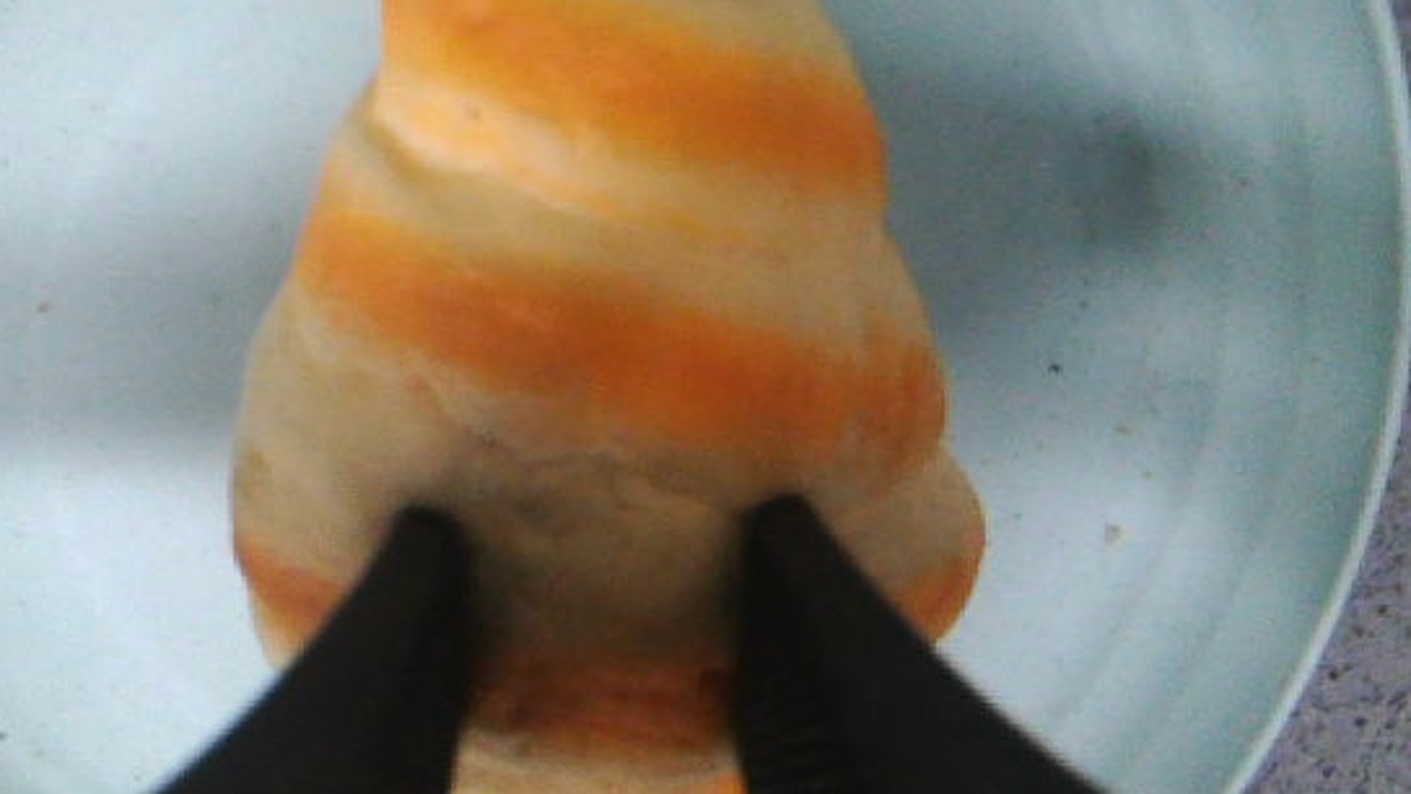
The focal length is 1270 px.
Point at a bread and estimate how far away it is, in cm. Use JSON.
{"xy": [618, 286], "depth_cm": 10.9}
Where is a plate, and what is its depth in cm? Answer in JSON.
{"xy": [11, 55], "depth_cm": 13.1}
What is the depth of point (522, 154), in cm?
11.0
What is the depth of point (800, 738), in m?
0.089
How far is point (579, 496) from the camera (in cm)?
10.9
